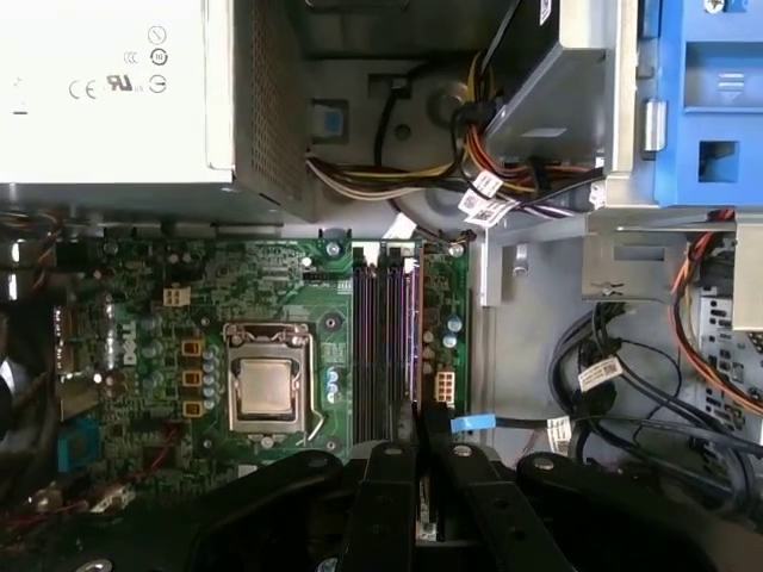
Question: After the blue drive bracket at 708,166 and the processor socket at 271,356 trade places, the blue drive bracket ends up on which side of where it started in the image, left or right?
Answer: Left.

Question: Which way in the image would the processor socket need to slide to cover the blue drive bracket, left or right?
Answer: Right.

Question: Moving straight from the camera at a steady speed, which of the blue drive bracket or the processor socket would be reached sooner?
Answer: The blue drive bracket.

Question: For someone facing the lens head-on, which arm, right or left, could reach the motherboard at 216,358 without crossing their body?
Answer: Right.

